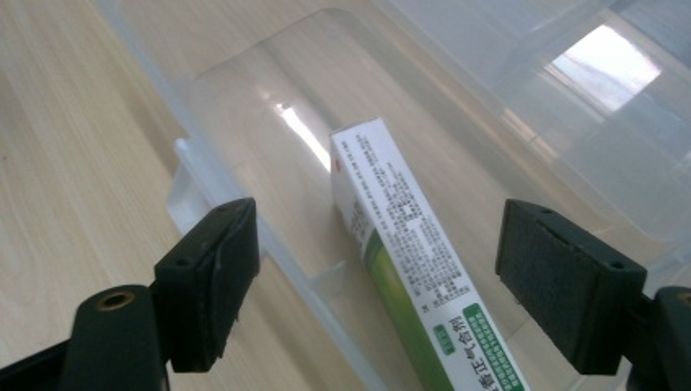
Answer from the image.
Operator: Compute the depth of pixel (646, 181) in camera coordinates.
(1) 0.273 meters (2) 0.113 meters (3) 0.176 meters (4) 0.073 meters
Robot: 1
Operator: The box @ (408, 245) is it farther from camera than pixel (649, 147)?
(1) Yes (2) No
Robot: 2
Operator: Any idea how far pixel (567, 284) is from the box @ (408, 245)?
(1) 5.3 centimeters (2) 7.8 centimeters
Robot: 2
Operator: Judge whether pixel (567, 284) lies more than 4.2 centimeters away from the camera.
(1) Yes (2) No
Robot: 1
